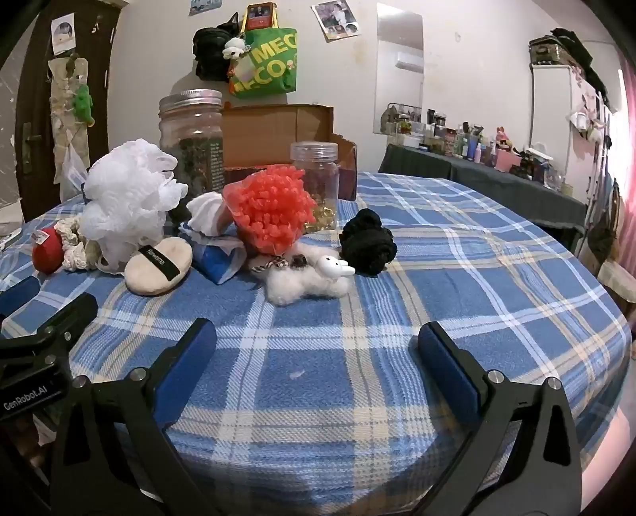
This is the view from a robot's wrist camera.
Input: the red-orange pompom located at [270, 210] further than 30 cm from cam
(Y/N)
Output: N
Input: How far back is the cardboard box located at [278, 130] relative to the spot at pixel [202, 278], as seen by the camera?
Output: around 33.6 cm
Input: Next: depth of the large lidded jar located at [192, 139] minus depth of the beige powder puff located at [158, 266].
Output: around 2.5 cm
